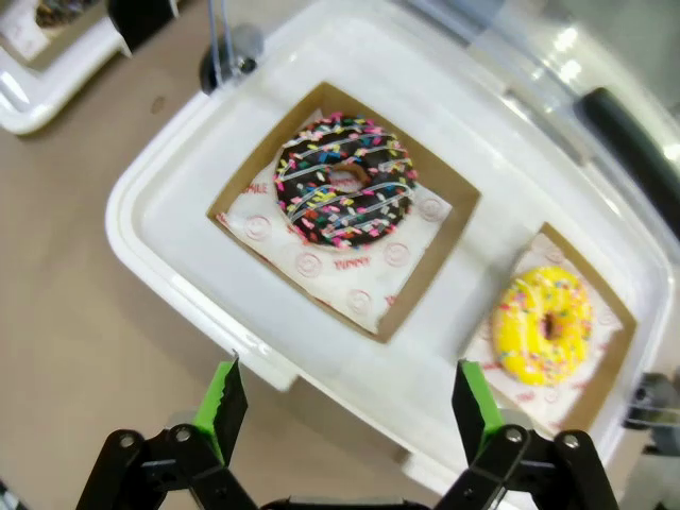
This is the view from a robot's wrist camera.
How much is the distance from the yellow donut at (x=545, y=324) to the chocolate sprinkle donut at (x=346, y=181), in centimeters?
18.6 centimeters

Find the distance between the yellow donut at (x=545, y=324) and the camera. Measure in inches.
10.5 inches

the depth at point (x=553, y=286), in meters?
0.252 meters

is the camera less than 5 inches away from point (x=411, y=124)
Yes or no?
No

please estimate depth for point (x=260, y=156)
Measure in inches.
9.7 inches

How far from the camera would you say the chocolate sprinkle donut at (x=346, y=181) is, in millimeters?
246 millimeters

